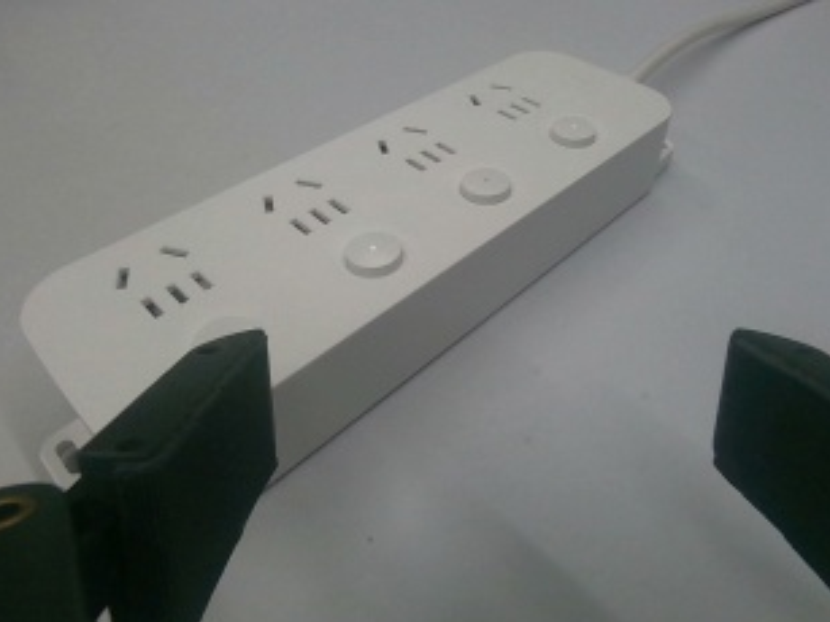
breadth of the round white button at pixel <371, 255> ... 14 mm.
